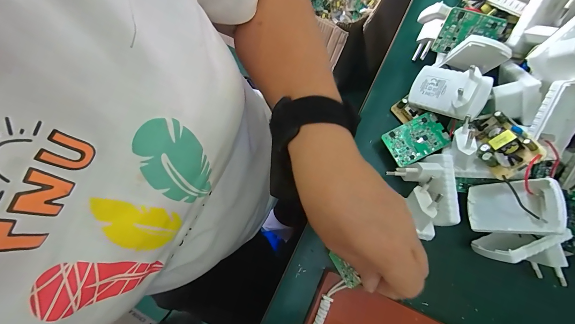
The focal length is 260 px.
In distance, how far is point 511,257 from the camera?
0.648 feet

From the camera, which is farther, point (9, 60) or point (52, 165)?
point (52, 165)

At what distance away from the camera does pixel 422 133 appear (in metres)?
0.24

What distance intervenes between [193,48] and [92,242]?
0.394ft

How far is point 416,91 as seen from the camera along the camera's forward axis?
0.25 meters

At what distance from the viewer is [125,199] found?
146mm

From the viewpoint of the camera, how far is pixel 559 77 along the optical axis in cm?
19.3

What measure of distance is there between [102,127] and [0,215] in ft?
0.18

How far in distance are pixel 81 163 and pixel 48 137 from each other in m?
0.02

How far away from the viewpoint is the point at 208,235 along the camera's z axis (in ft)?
0.83

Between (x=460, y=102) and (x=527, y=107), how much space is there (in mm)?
55

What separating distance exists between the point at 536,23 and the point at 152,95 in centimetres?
30.4

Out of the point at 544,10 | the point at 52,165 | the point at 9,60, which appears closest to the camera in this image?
the point at 9,60

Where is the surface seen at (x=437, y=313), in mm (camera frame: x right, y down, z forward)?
(132, 133, 231)

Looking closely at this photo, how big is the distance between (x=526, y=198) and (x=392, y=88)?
0.15 metres

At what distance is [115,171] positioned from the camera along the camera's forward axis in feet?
0.46

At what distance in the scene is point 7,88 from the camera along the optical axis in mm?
106

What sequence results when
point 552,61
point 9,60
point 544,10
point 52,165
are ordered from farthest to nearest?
point 544,10
point 552,61
point 52,165
point 9,60

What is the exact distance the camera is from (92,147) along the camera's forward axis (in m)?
0.13

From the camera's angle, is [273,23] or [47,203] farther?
[273,23]

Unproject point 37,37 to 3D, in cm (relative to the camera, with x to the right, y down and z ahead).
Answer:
(-9.7, -4.8, 10.2)

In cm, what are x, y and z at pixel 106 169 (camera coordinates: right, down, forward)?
(-9.6, 0.4, 14.0)

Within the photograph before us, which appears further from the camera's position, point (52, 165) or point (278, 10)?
point (278, 10)
